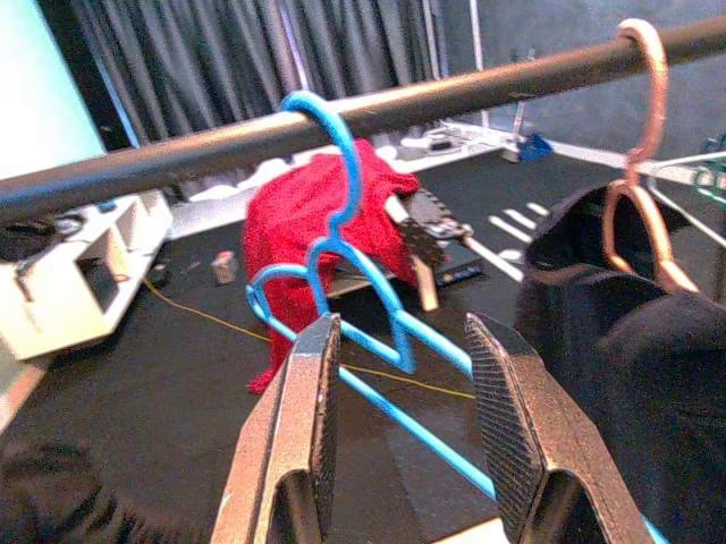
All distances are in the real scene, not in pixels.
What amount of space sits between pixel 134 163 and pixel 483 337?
0.494 ft

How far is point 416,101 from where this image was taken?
194 millimetres

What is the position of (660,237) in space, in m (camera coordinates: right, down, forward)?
(0.151, -0.014, 0.228)

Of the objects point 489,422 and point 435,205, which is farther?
point 435,205

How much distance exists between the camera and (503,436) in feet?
0.27

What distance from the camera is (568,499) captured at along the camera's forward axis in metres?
0.07

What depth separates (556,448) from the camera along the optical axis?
0.228 feet

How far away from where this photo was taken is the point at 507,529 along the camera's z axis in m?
0.08

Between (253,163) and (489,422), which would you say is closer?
(489,422)

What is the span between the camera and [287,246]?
52.22 inches

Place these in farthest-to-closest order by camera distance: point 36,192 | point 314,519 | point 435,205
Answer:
point 435,205
point 36,192
point 314,519

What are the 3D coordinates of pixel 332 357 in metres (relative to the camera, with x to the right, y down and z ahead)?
(-0.005, 0.018, 0.090)

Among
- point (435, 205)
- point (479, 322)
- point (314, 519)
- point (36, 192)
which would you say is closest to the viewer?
point (314, 519)

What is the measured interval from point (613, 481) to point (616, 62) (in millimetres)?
208

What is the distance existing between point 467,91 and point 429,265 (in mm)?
1091

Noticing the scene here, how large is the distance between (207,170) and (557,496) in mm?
167

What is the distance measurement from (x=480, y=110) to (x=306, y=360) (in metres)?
0.16

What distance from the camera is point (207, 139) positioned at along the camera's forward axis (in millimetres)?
183

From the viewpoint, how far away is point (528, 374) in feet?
0.27

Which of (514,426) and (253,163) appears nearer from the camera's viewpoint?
(514,426)

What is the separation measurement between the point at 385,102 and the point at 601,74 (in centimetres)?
10.5

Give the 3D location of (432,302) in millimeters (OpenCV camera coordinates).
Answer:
(260, 127, 1618)

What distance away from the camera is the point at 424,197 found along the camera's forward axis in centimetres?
147.3
